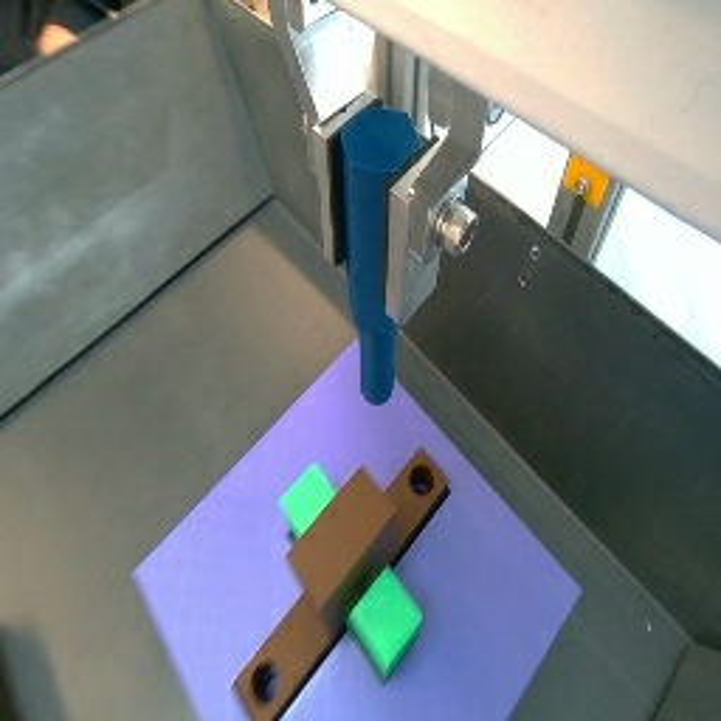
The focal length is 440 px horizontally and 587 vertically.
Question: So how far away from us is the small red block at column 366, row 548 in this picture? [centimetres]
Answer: I can't see the small red block here.

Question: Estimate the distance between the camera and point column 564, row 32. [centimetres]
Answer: 6.3 centimeters from the camera.

